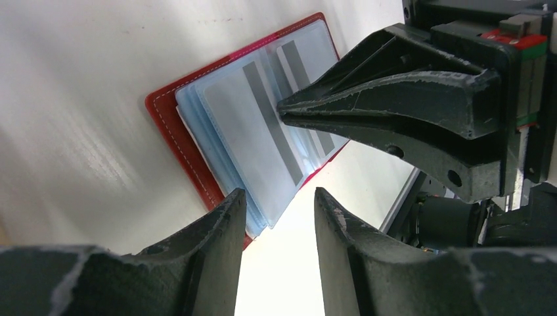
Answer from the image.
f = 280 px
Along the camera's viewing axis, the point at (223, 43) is 16 cm out.
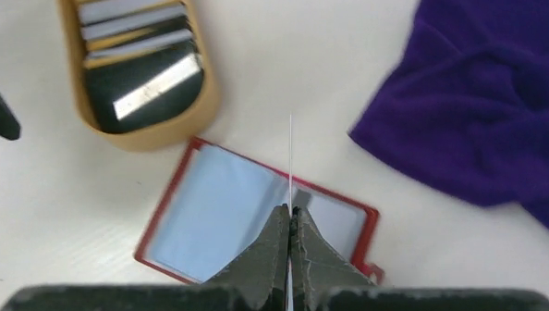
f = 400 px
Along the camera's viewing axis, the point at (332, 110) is 33 cm out.
